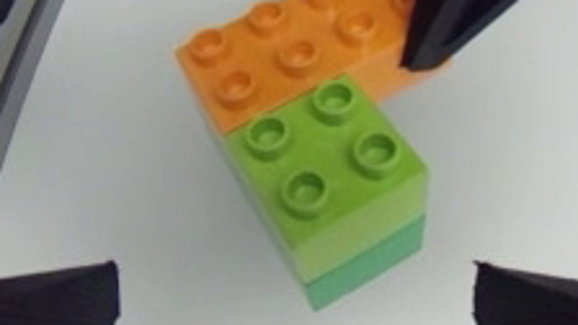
<question>The green brick @ 331,168: how wide?
Options: 5.5cm | 3.2cm</question>
<answer>3.2cm</answer>
<question>Which one is closer to the lens, the orange brick @ 313,37 or the green brick @ 331,168, in this image?
Options: the orange brick | the green brick</question>
<answer>the green brick</answer>
